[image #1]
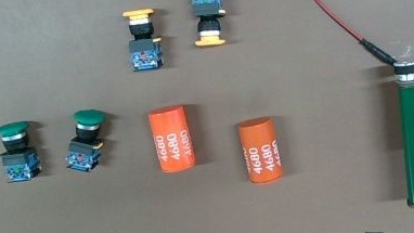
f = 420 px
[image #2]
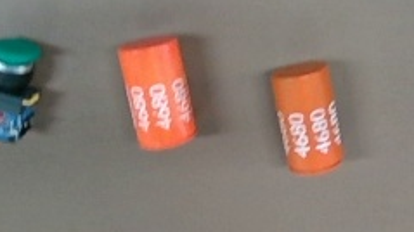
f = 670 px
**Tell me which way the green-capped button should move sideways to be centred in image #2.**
Right

